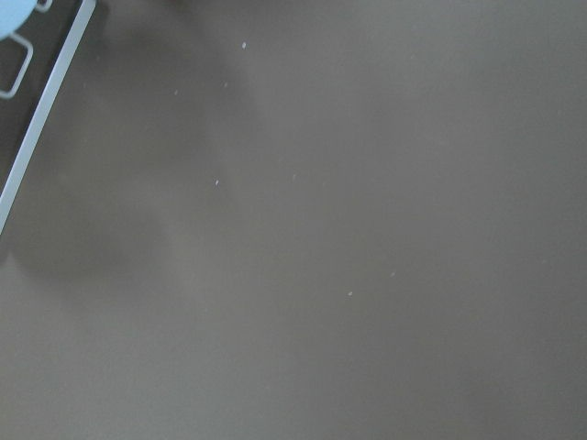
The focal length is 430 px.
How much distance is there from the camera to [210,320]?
33.3cm

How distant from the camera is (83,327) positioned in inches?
13.07

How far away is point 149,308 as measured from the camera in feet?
1.092

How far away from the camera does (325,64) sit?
340 mm

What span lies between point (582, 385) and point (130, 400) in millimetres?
353

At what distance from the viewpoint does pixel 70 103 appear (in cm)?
33.8

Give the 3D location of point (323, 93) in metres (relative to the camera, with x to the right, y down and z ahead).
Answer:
(0.023, -0.102, 0.340)

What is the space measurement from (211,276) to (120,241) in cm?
7.6

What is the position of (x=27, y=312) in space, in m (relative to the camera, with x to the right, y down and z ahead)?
(-0.208, 0.070, 0.332)

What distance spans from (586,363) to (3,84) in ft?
1.628

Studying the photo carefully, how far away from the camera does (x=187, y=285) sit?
1.094ft

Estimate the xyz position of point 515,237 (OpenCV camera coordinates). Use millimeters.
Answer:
(174, 12, 337)

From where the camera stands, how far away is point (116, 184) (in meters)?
0.336

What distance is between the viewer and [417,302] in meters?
0.334

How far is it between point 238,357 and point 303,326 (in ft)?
0.182

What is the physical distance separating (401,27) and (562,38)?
131 millimetres

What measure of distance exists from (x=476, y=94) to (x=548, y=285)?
161 mm

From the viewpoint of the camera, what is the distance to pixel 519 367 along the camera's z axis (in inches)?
13.10
